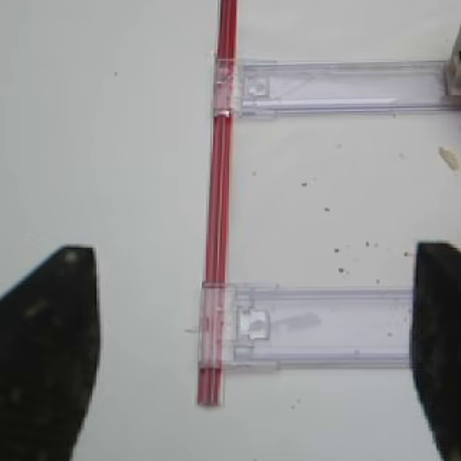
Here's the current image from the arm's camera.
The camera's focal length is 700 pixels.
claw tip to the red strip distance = 0.248m.
